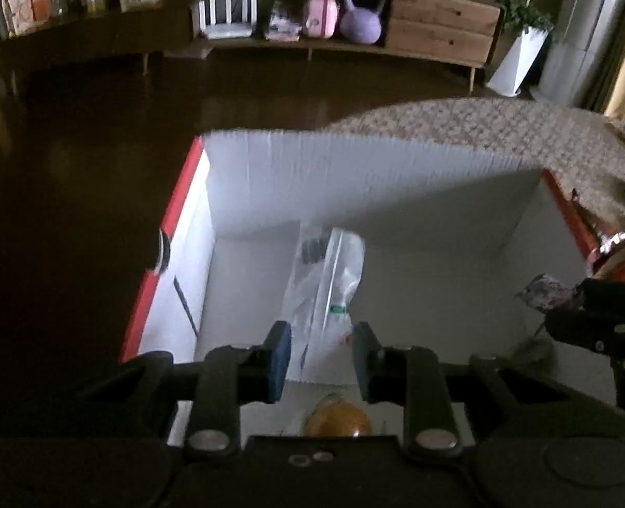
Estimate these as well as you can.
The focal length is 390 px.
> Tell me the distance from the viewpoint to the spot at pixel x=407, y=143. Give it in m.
The depth is 0.268 metres.
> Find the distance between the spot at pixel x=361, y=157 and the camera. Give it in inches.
The spot at pixel x=361, y=157 sits about 10.9 inches away.
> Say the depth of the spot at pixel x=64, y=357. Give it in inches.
Looks like 30.9 inches.
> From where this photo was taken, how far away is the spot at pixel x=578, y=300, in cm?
16.3 centimetres from the camera.
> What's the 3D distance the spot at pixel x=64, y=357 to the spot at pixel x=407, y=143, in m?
Just about 0.918 metres.
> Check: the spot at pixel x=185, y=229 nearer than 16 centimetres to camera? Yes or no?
no
